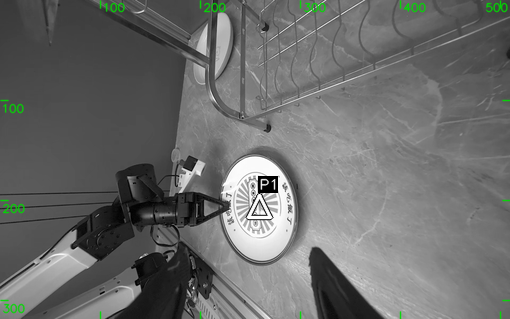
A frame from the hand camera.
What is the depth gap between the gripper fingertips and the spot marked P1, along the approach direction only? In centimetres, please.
22.4 cm
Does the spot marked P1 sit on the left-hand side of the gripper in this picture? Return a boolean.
false
